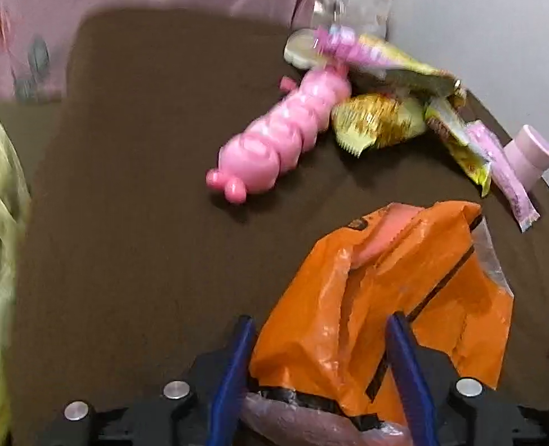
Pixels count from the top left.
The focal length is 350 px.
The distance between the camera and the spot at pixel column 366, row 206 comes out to 203 mm.
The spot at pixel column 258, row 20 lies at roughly 340 mm from the camera.
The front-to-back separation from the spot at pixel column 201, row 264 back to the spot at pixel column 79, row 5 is 213 mm.
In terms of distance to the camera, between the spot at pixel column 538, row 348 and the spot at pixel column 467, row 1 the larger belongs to the spot at pixel column 467, row 1.
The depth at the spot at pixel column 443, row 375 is 77 mm.
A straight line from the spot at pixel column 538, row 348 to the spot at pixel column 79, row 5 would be 638 mm long.
